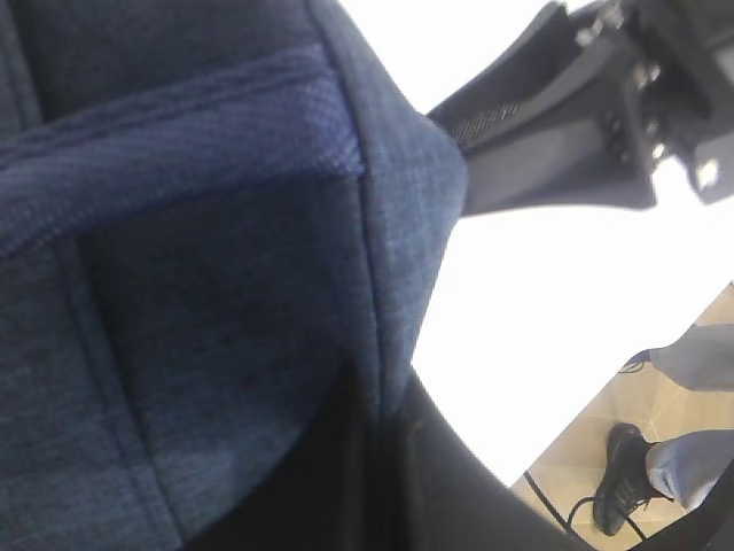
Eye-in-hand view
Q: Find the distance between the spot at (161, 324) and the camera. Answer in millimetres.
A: 108
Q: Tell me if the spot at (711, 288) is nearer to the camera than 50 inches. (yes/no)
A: Yes.
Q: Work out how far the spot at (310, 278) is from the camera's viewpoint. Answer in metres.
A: 0.107
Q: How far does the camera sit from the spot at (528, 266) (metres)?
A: 0.368
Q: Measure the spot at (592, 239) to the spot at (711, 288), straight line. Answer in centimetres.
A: 16.1
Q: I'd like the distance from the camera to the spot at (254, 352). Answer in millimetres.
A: 111
